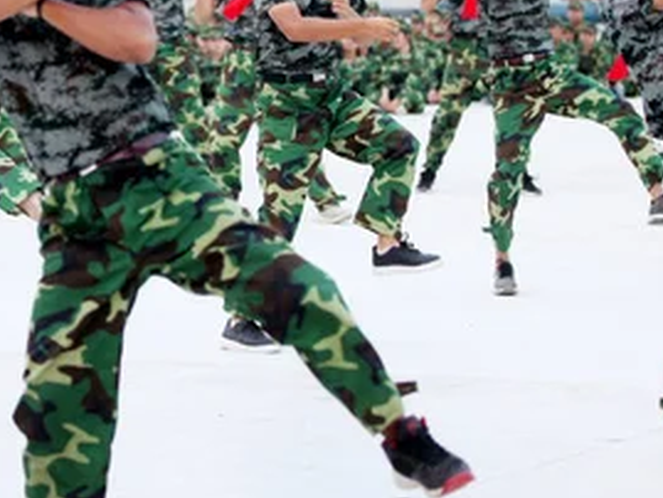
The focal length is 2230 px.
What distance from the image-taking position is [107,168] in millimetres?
5504

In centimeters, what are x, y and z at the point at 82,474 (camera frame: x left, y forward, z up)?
(61, 553, -56)

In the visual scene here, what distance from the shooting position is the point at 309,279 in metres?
5.36

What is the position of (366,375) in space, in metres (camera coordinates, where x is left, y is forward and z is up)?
(-0.08, 5.31, -0.30)

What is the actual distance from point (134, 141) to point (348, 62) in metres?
26.1

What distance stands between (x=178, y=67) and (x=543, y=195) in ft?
10.2

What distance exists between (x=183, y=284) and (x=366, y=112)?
447cm

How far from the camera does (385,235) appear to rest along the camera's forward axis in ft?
34.0

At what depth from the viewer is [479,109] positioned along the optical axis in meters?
32.8

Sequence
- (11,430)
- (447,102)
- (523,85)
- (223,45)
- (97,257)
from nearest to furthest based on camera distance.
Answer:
1. (97,257)
2. (11,430)
3. (523,85)
4. (447,102)
5. (223,45)

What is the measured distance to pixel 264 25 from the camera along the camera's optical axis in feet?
33.1

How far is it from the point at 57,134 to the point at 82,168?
0.11 meters

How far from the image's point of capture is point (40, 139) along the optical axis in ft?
18.3

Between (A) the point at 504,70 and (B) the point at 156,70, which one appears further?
(B) the point at 156,70

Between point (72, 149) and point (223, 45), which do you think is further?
point (223, 45)

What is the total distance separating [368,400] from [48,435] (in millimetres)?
818

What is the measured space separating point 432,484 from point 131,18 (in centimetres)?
133

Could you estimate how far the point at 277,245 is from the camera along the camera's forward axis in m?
5.45

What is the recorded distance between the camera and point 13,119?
5674 mm

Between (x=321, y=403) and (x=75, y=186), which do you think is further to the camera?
(x=321, y=403)

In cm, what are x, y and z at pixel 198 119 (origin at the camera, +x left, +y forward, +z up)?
(112, 1873, 109)

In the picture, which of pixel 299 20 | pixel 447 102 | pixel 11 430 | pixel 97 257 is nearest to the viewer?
pixel 97 257

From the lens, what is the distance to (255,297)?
17.7 ft
